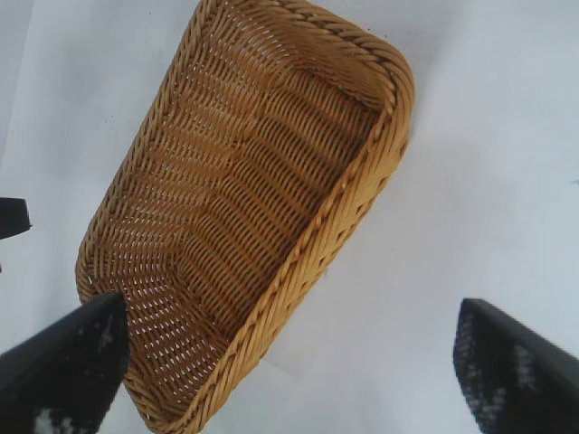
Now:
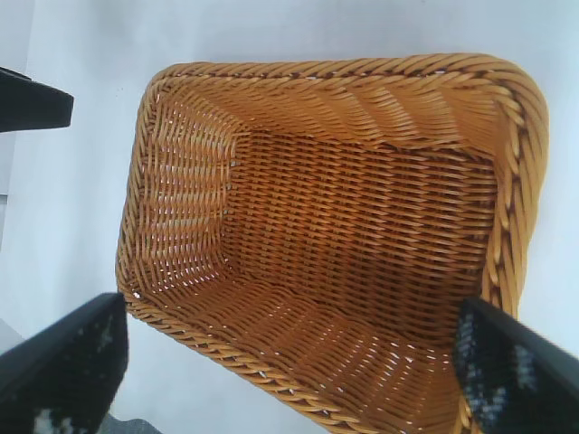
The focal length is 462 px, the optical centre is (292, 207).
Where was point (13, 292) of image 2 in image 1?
out of view
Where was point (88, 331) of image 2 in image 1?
on the gripper
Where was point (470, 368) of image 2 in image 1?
on the gripper
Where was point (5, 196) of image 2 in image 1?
out of view
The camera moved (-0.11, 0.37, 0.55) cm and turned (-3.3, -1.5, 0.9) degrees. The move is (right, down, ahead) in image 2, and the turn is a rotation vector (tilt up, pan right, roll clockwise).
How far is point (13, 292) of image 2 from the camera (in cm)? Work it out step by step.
Match in image 1: out of view, so can't triangulate
Depth ≈ 61.8 cm
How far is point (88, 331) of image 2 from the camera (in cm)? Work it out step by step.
Match in image 1: it moves with the camera, so can't triangulate
Depth ≈ 9.8 cm
